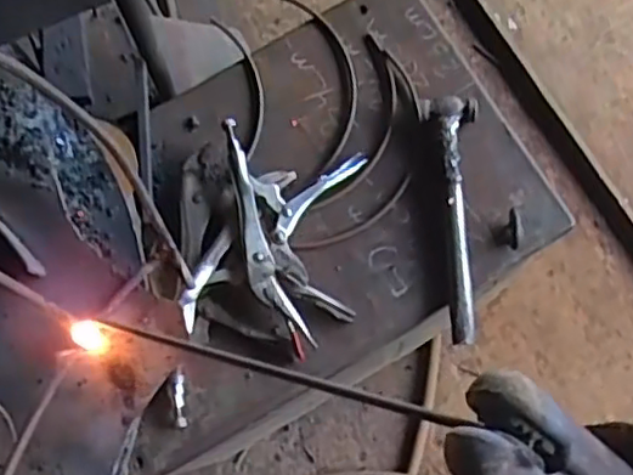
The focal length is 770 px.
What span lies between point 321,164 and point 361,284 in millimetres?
131

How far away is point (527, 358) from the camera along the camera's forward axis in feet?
4.014

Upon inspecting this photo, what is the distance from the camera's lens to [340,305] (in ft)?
2.378

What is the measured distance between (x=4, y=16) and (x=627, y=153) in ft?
3.562

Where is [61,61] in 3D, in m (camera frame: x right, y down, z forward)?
(-0.363, -0.251, 1.116)

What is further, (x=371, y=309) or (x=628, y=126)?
(x=628, y=126)

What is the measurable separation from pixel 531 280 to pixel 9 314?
3.217 feet

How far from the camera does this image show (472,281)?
713 mm

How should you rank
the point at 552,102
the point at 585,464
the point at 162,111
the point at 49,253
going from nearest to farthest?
the point at 585,464, the point at 49,253, the point at 162,111, the point at 552,102

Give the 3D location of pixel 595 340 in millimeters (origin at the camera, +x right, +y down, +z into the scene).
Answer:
(450, 166, 1218)

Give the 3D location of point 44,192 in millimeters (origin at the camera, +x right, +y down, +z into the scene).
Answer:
(-150, -25, 434)

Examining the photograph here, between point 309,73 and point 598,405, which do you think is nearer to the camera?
point 309,73

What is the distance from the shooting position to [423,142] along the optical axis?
0.743m

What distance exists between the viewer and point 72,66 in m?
1.116

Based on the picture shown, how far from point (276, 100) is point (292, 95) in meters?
0.017

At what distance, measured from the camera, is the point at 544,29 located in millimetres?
1422

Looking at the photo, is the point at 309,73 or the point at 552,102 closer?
the point at 309,73

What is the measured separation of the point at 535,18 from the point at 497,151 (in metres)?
0.790

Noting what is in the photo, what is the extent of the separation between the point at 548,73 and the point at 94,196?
1.108 meters

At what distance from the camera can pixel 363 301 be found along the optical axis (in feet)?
2.385

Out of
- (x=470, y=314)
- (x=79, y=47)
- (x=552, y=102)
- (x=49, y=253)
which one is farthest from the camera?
(x=552, y=102)

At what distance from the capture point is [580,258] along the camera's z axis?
4.097 feet

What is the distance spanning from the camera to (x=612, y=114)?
4.424ft
